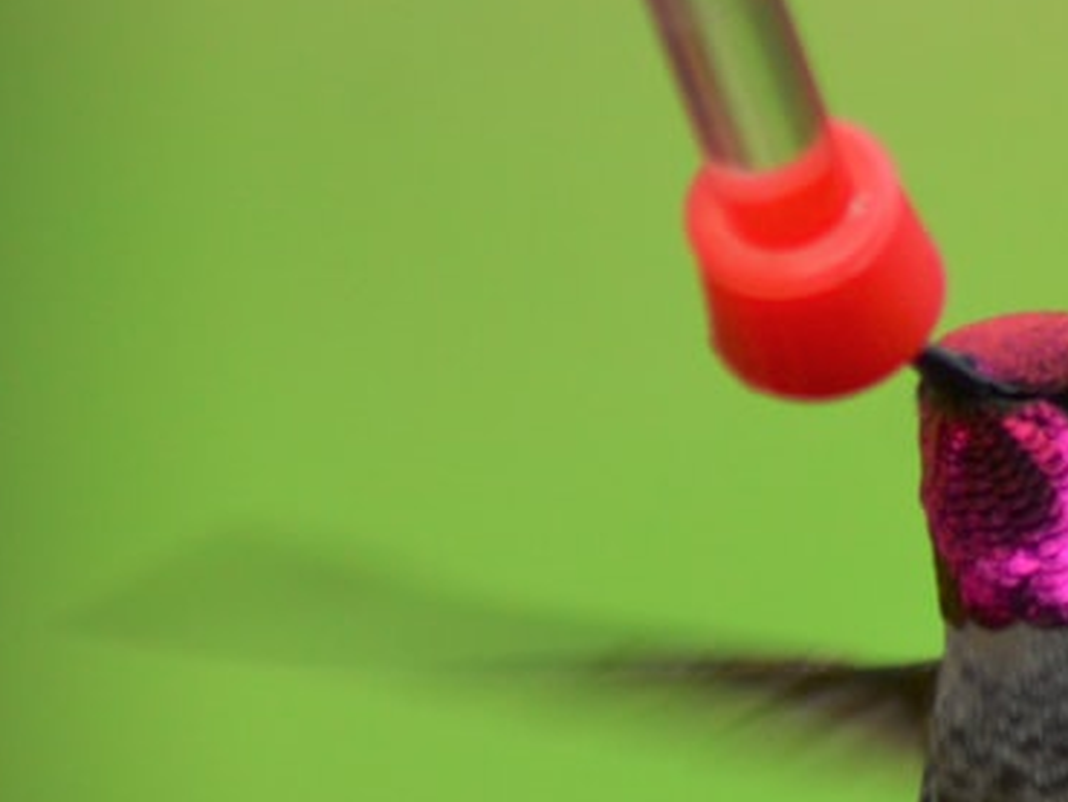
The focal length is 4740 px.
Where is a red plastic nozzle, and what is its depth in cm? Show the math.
Pixel: (814, 267)
Edge pixels: (768, 172), (872, 386)
Size in the image = √((872 − 768)² + (386 − 172)²) = 238 px
Actual size ≈ 1.2 cm
Depth = focal length × actual size / size in the image = 4740 × 1.2 / 238 = 23.9 cm
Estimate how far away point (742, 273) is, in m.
0.231
